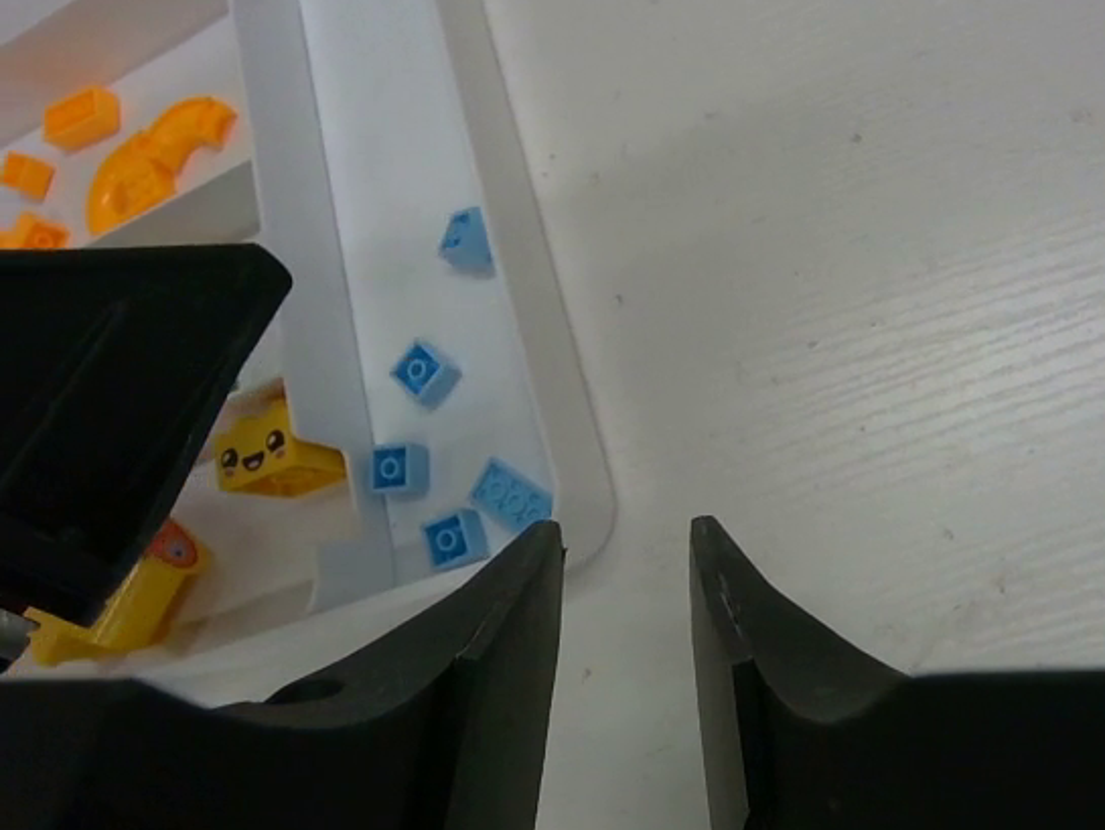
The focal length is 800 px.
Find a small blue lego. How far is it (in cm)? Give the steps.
Location: (426, 374)
Opposite edges: (409, 395), (441, 355)
Apparent size = sqrt((441 - 409)^2 + (395 - 355)^2) = 51 px
Real size: about 1.8 cm
Depth = focal length * real size / apparent size = 800 * 1.8 / 51 = 28.2 cm
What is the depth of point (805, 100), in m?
0.247
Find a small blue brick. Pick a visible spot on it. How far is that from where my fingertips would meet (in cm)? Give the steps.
Where the fingertips would meet: pixel (624, 535), depth: about 14.9 cm
Small blue brick: pixel (501, 496), depth: about 25.2 cm
Ahead = object depth - fingertip depth = 25.2 - 14.9 = 10.3 cm
Right of the fingertips: about -4.2 cm
Down from the fingertips: about 0.1 cm
Distance = sqrt(ahead^2 + right^2 + down^2) = sqrt(10.3^2 + (-4.2)^2 + 0.1^2) = 11.1 cm
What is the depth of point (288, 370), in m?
0.245
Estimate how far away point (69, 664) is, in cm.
30.5
